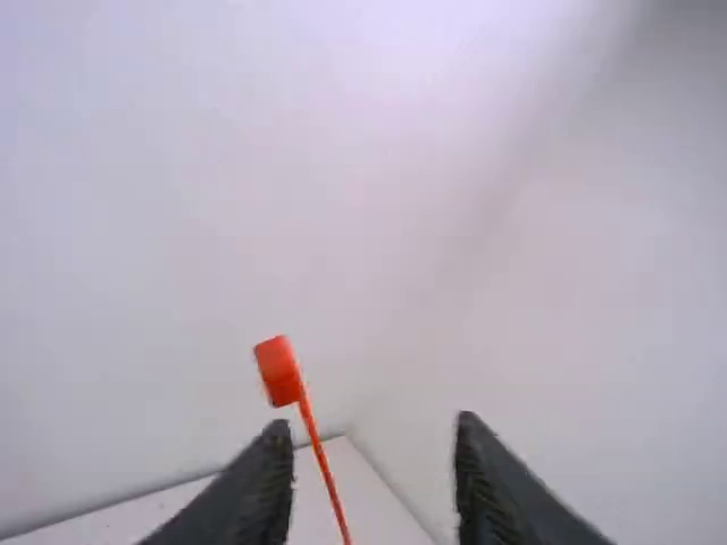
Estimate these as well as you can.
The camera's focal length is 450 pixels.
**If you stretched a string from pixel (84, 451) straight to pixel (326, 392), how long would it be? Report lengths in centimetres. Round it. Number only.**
44

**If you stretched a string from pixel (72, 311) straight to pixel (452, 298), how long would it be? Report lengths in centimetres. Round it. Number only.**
75

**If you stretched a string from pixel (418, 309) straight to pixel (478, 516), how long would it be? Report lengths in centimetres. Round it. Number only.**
88

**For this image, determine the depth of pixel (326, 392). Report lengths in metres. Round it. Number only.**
0.89

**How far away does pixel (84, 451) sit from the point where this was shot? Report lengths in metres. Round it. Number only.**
0.53

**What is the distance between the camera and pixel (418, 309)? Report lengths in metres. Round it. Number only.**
0.95

